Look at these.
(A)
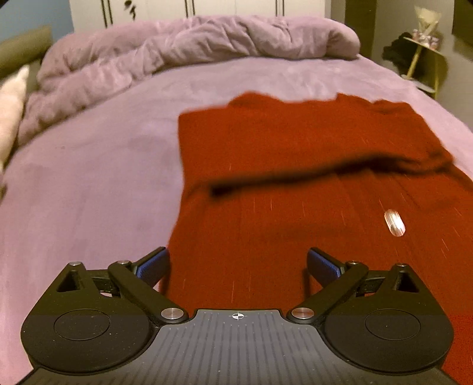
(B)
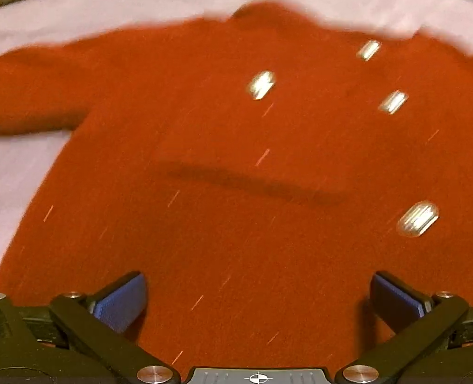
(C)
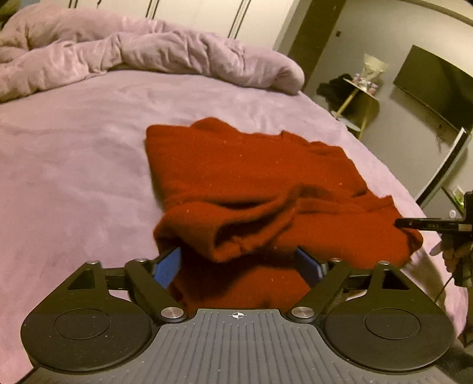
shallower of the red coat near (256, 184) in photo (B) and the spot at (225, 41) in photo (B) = red coat near (256, 184) in photo (B)
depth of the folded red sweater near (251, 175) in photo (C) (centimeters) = 30.3
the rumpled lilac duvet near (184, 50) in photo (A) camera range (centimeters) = 66.1
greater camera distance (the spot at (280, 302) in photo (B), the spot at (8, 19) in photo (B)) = spot at (8, 19) in photo (B)
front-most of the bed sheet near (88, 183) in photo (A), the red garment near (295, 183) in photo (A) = red garment
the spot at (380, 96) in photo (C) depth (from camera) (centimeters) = 179.5
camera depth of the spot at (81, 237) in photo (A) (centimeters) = 20.5
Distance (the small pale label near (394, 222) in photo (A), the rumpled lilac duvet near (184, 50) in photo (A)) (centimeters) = 81.3
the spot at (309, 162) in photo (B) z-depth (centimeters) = 21.5
